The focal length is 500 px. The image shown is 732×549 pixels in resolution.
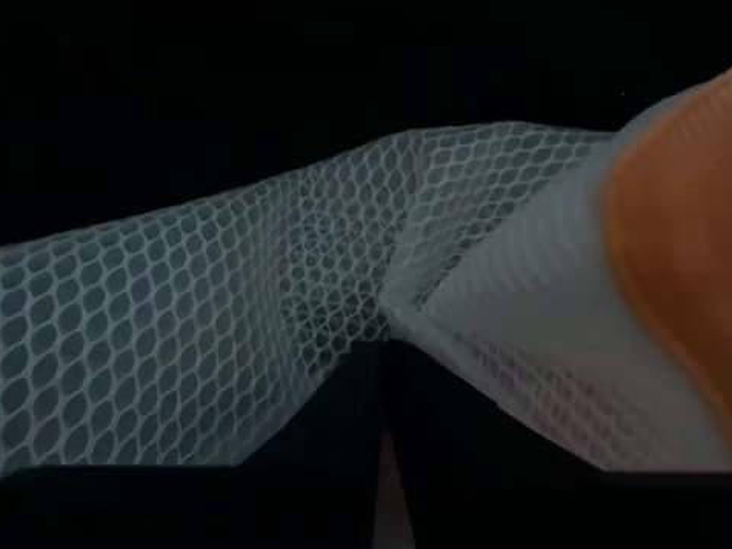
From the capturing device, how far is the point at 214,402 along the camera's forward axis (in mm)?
102

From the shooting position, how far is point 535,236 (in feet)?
0.383

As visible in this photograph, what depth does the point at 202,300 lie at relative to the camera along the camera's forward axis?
0.335ft

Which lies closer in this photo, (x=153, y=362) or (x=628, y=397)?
(x=153, y=362)

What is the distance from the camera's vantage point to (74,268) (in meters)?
0.093

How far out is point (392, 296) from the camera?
0.117 metres

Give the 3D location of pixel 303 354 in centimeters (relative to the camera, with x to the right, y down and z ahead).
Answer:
(-1.4, 1.8, 11.4)

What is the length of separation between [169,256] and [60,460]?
4.4cm

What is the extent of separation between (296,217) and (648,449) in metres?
0.100

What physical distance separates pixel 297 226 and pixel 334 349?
30 mm

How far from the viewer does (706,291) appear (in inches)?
4.74

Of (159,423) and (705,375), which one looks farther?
(705,375)

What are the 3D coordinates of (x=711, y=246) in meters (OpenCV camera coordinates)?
(0.080, -0.006, 0.120)

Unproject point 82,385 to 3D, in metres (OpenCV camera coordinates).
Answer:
(-0.054, 0.021, 0.091)

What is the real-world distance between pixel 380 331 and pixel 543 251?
0.135ft

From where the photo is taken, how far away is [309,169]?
12.2cm

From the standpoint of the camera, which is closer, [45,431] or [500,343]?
[45,431]

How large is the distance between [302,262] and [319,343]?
0.063 feet

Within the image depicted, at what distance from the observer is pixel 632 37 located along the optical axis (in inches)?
5.51

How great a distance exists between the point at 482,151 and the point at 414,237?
0.029 metres

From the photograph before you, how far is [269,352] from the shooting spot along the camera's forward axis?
110 mm
